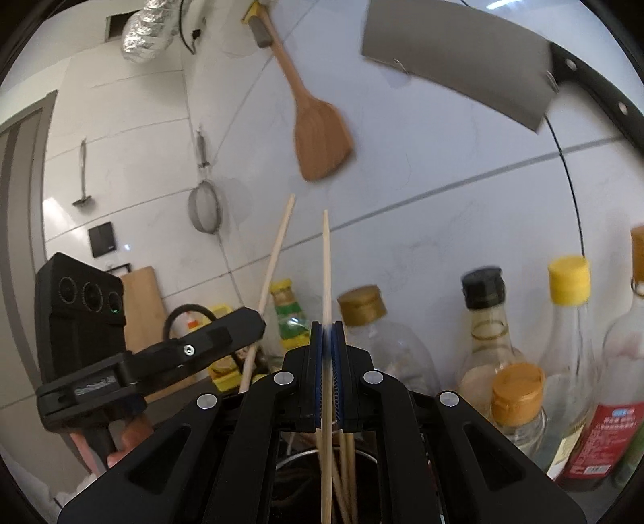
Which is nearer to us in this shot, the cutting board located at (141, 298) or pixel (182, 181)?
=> The cutting board located at (141, 298).
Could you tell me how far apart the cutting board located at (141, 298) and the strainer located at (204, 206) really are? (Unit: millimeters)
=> Roughly 313 millimetres.
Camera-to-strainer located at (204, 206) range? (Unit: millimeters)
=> Roughly 591 millimetres.
